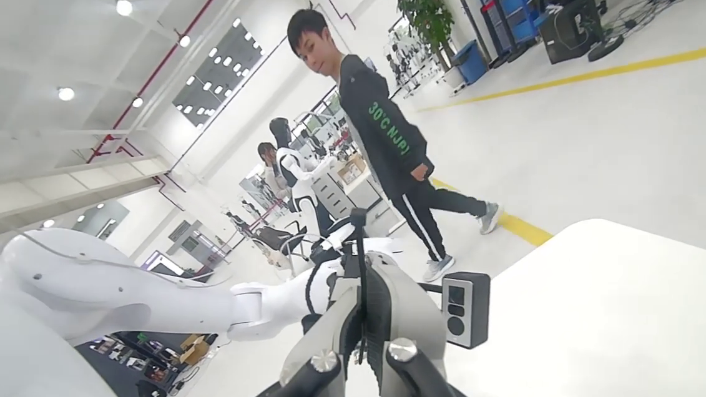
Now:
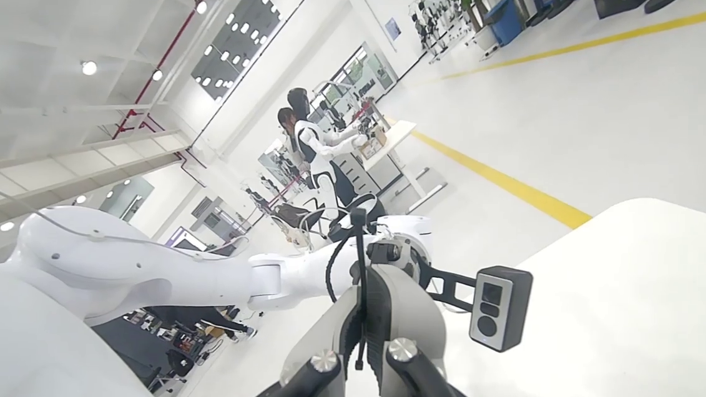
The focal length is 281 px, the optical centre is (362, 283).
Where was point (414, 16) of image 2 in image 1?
[389, 56]
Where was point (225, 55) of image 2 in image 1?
[207, 85]
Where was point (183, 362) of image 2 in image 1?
[155, 393]
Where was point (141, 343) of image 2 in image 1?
[108, 374]
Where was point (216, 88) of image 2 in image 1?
[197, 116]
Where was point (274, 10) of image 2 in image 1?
[257, 46]
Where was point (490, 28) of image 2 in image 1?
[457, 69]
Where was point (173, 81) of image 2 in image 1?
[154, 108]
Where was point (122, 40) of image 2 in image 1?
[102, 69]
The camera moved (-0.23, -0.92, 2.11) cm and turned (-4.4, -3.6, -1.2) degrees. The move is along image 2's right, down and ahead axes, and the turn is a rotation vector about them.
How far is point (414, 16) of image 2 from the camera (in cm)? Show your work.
Match in image 1: (389, 56)
Lens distortion: small
Corrected for the turn = (389, 56) rotated by (4.4, 3.6, 1.2) degrees = (415, 16)
Disparity in x = 415 − 414 = 1 px, too small to triangulate
Depth ≈ 500.8 cm
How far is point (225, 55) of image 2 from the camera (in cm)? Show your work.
Match in image 1: (207, 85)
Lens distortion: small
Corrected for the turn = (207, 85) rotated by (4.4, 3.6, 1.2) degrees = (225, 55)
Disparity in x = 225 − 225 = 0 px, too small to triangulate
Depth ≈ 544.8 cm
